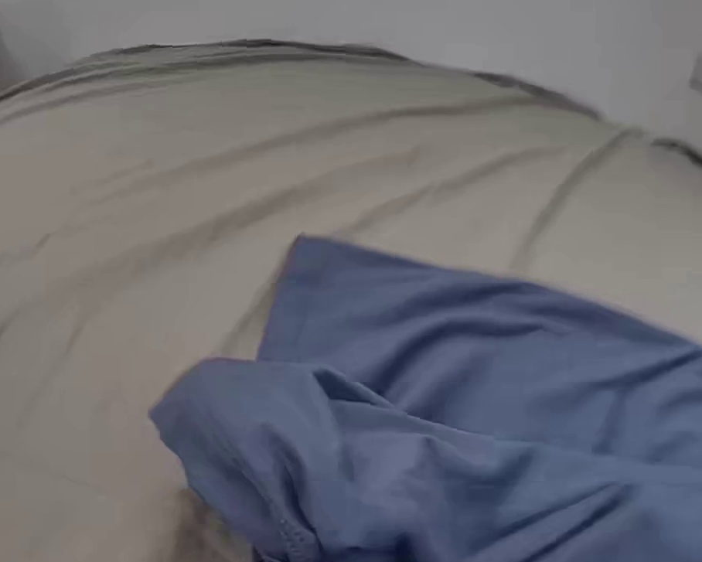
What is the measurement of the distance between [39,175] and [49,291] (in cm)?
21.4

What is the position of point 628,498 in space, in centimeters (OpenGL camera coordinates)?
(16.2, -11.0, -19.7)

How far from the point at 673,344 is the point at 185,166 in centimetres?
45.3

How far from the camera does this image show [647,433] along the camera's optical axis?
245mm

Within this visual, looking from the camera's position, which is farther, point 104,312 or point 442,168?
point 442,168

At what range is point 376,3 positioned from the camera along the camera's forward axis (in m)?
0.928

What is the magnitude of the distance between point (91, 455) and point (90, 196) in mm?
263

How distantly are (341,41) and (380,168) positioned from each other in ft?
2.390

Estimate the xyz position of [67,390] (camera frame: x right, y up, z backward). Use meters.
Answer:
(-0.148, -0.051, -0.192)

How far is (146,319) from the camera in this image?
23.8 centimetres

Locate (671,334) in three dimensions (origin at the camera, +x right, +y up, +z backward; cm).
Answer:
(27.2, -2.8, -31.2)

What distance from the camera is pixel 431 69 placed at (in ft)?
3.151

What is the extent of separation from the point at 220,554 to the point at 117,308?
0.163 meters

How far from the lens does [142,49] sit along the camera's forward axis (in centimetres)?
93.9

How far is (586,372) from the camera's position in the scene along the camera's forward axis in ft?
0.878

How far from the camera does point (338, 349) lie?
23.1cm

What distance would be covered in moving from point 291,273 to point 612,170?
602 mm

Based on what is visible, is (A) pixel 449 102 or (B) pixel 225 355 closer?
(B) pixel 225 355

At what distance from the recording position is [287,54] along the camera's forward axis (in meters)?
0.870

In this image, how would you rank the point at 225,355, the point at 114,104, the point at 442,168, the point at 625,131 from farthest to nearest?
the point at 625,131, the point at 114,104, the point at 442,168, the point at 225,355

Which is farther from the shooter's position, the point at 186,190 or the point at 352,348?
the point at 186,190

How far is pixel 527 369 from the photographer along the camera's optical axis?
25.7 cm

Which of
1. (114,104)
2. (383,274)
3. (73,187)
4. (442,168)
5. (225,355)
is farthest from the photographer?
(114,104)
